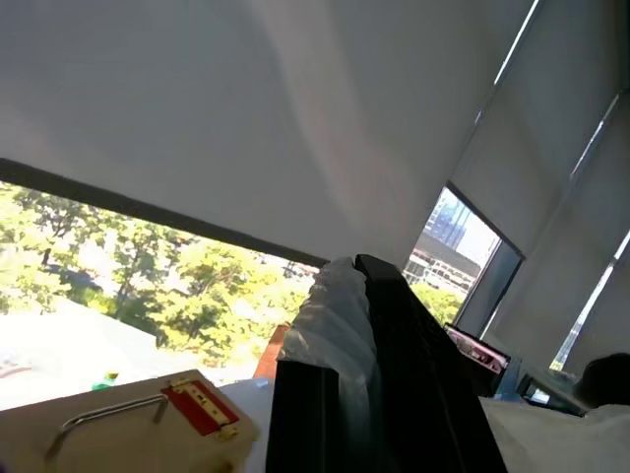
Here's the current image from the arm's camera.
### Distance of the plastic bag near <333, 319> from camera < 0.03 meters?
no

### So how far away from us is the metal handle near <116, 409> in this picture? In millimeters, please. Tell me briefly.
The metal handle near <116, 409> appears at a camera distance of 377 millimeters.

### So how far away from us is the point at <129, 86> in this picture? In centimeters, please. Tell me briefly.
In camera coordinates, the point at <129, 86> has a depth of 57.8 centimeters.

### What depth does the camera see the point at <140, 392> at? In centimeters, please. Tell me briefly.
The depth of the point at <140, 392> is 42.2 centimeters.

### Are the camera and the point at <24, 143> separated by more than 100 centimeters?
no

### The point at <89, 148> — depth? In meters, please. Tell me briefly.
In camera coordinates, the point at <89, 148> has a depth of 0.566 meters.

